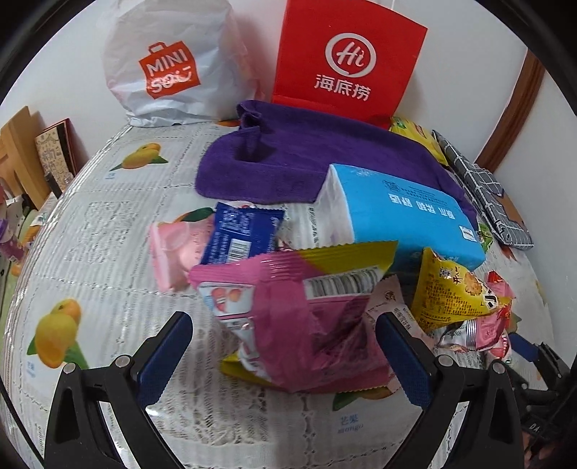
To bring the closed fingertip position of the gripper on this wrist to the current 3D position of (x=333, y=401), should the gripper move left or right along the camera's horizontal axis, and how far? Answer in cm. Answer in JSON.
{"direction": "right", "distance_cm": 3.0}

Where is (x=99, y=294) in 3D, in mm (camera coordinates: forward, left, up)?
(127, 145, -34)

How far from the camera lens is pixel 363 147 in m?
0.323

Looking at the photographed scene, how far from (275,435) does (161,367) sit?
0.250 ft

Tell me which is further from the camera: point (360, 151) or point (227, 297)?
point (360, 151)

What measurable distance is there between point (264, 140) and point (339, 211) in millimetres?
193

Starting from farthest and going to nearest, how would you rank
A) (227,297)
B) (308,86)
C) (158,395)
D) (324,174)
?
1. (308,86)
2. (324,174)
3. (227,297)
4. (158,395)

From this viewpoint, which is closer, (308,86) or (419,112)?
(308,86)

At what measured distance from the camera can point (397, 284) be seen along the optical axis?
15.3 centimetres

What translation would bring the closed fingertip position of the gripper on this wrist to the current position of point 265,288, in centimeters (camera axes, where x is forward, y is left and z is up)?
(-3.7, 0.8, 1.9)

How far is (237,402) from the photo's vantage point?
10.3 cm

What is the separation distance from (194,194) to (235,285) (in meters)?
0.143

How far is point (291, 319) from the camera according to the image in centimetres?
8.7

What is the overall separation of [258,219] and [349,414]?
143 millimetres

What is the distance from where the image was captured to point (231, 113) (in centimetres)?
31.3

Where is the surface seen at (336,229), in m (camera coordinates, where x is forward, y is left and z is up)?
(0.153, -0.037, 0.015)

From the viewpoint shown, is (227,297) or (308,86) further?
(308,86)

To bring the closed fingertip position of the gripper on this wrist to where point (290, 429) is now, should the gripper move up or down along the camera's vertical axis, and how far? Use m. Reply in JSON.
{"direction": "down", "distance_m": 0.067}

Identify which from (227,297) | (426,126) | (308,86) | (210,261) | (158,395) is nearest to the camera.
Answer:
(158,395)

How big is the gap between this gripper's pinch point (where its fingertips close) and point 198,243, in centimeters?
7.1

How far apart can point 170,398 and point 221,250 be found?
0.100 meters

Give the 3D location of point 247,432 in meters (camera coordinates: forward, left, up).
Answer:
(0.093, 0.021, -0.102)

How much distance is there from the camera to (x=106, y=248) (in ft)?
0.492

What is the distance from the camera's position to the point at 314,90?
0.297 m

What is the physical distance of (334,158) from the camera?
0.917 feet

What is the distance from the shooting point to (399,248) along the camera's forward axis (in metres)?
0.129

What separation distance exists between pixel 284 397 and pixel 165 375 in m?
0.071
